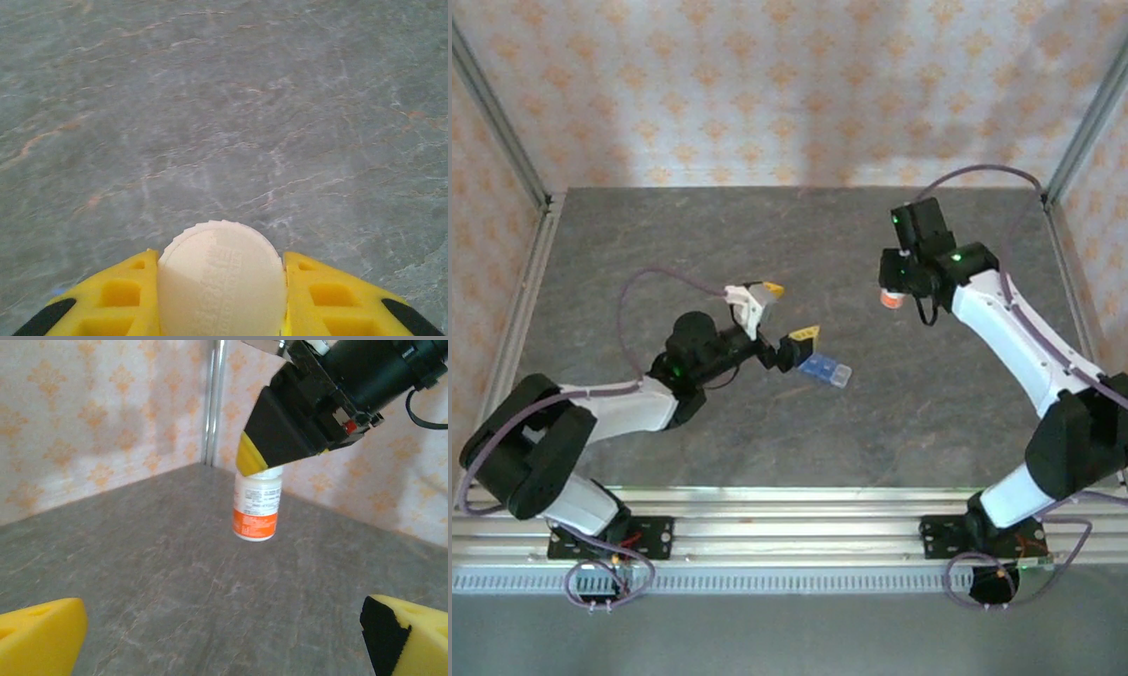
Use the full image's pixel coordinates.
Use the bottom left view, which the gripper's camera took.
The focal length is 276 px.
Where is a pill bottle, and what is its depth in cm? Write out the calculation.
Pixel: (257, 508)
Opposite edges: (234, 502), (279, 504)
Apparent span = √((279 − 234)² + (504 − 502)²) = 45 px
True span ≈ 4.2 cm
Depth = focal length × true span / apparent span = 276 × 4.2 / 45 = 25.8 cm
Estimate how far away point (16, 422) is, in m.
0.429
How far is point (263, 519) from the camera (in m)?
0.256
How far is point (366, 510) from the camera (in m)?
0.640
